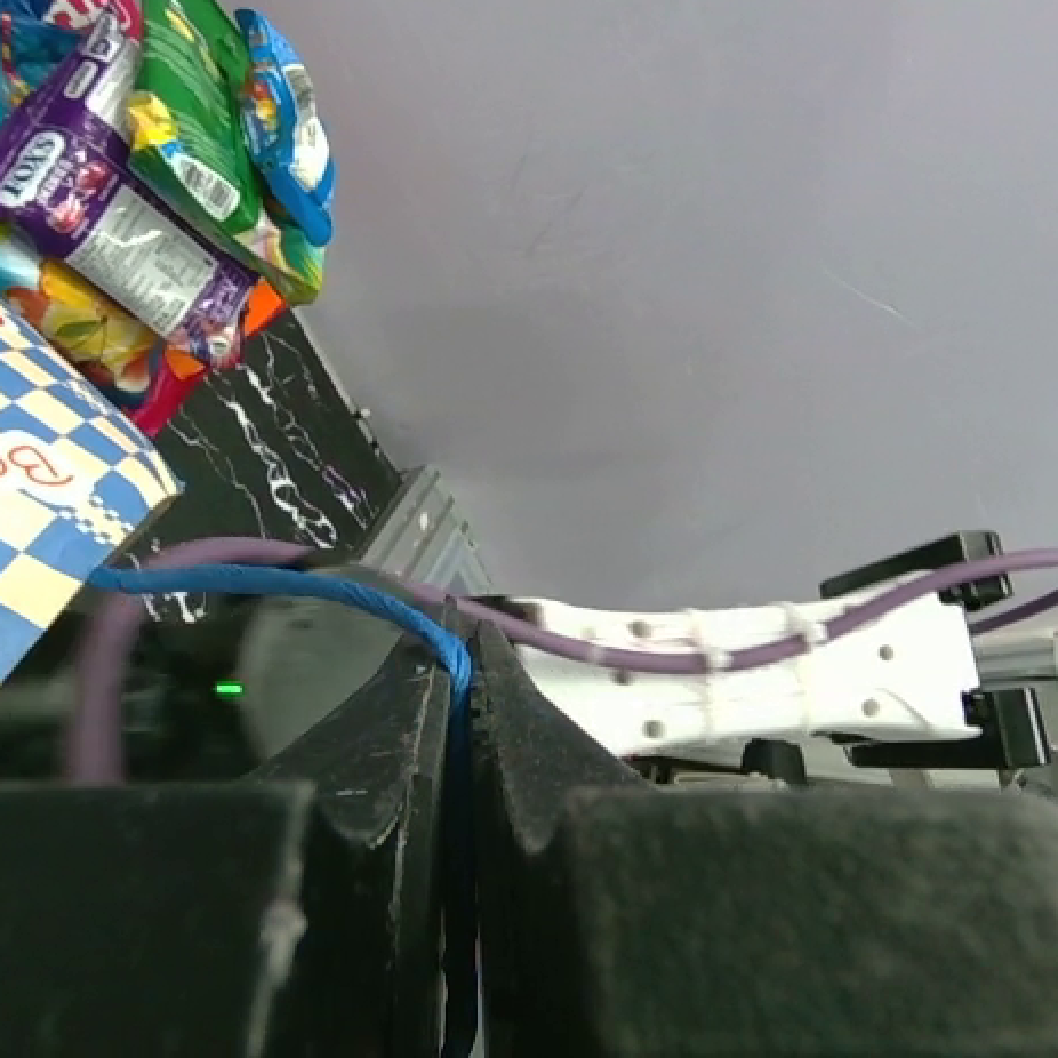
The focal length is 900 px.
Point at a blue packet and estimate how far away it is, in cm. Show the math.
Pixel: (286, 133)
Edge pixels: (254, 11), (313, 244)
Span in the image = sqrt((313 - 254)**2 + (244 - 11)**2) = 240 px
Physical span ~ 12.6 cm
Distance from the camera = focal length * physical span / span in the image = 900 * 12.6 / 240 = 47.2 cm
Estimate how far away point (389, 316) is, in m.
0.726
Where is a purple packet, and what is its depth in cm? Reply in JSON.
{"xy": [53, 177], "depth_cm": 40.8}
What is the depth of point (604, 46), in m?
0.560
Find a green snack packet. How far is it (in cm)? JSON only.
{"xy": [190, 154], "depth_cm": 41.4}
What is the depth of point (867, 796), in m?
0.034
